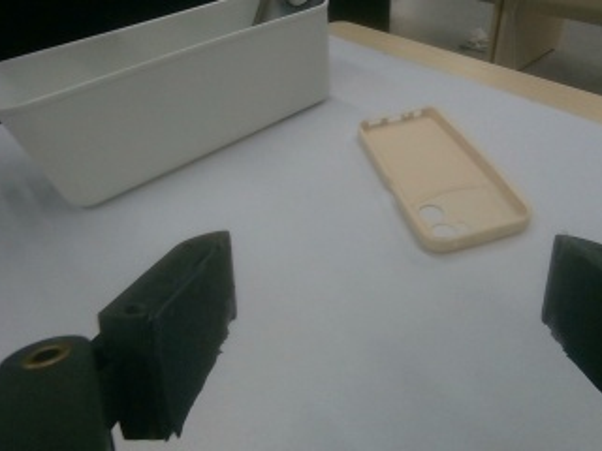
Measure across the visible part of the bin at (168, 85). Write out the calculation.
Actual size ~ 25.7 cm
Edge pixels: (17, 141), (325, 55)
Size in the image = sqrt((325 - 17)**2 + (141 - 55)**2) = 320 px
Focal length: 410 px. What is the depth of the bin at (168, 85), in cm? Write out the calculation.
Depth = focal length * actual size / size in the image = 410 * 25.7 / 320 = 32.9 cm
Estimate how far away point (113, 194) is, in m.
0.330
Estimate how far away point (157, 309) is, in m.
0.064
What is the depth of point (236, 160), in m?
0.364
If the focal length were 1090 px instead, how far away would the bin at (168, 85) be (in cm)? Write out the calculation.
Depth = focal length * actual size / size in the image = 1090 * 25.7 / 320 = 87.5 cm
